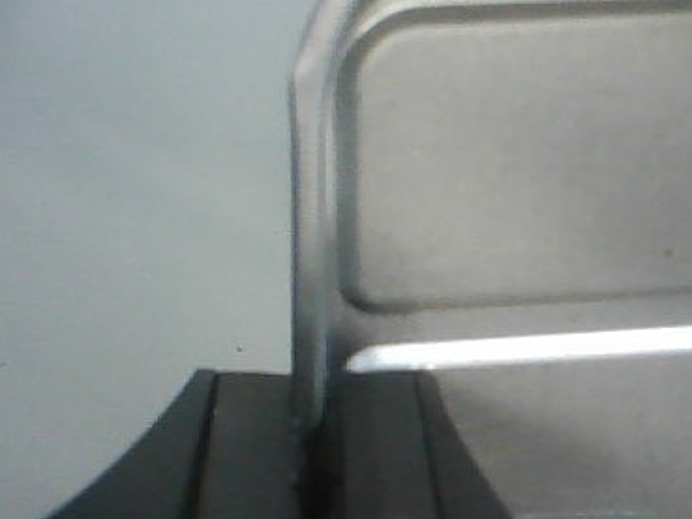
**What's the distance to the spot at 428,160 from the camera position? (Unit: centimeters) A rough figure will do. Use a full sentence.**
In this image, the depth of the spot at 428,160 is roughly 13 cm.

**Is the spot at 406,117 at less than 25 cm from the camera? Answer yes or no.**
yes

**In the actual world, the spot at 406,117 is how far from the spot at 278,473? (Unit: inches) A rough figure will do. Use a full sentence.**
The direct distance between the spot at 406,117 and the spot at 278,473 works out to 2 in.

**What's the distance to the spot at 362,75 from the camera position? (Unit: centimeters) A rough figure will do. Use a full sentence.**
Looking through the camera, the spot at 362,75 is about 12 cm away.

